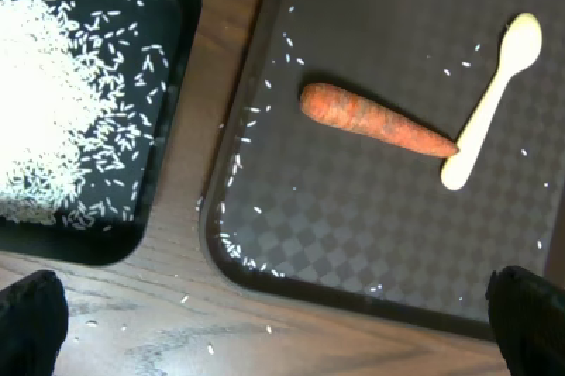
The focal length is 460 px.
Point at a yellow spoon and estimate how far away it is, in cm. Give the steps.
Pixel: (522, 41)
Edge pixels: (449, 189), (535, 17)
Size in pixels = √((535 − 449)² + (189 − 17)²) = 192 px
Physical size ≈ 16.1 cm
Depth = focal length × physical size ÷ size in pixels = 460 × 16.1 ÷ 192 = 38.6 cm
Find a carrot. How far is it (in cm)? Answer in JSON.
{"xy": [334, 107], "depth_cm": 30.9}
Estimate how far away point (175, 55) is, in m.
0.311
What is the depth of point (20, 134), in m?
0.288
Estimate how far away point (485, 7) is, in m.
0.365
